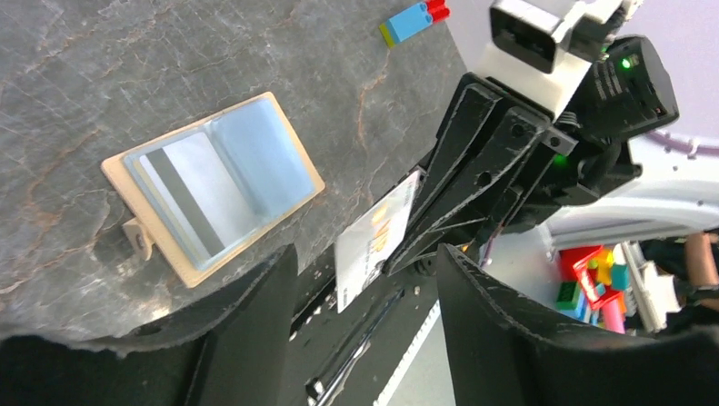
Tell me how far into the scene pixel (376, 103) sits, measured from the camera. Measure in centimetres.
48.0
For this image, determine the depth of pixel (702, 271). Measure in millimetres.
1122
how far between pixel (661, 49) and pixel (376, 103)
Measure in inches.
16.6
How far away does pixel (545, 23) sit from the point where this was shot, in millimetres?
186
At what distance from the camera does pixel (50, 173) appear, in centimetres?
24.3
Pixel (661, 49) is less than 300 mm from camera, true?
no
